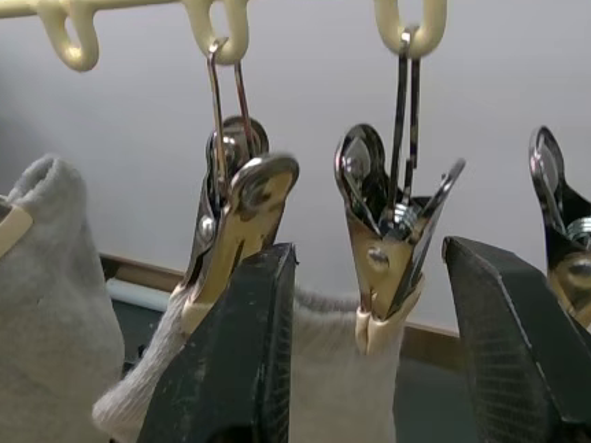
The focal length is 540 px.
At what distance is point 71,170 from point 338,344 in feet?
0.38

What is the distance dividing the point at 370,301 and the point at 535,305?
0.234 feet

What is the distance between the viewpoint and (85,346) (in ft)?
0.72

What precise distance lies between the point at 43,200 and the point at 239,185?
0.303 ft

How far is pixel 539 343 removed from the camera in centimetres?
6.8

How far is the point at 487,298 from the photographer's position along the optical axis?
3.30 inches

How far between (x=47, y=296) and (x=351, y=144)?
134 millimetres

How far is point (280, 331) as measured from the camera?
7.8 cm

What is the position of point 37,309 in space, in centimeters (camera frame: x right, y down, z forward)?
(-9.3, 3.1, 19.7)

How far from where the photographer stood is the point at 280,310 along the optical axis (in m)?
0.08

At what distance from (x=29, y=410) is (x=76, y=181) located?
9.3cm

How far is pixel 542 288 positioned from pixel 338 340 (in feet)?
0.26

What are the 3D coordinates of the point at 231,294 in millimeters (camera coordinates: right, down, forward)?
(-10, 11, 82)

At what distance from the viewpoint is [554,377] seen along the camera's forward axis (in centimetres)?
6.3

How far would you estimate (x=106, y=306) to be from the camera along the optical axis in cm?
22.9

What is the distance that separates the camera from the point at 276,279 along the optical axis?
86mm

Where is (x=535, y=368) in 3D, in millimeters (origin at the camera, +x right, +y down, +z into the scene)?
(30, 18, 65)

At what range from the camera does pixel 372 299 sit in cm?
14.3
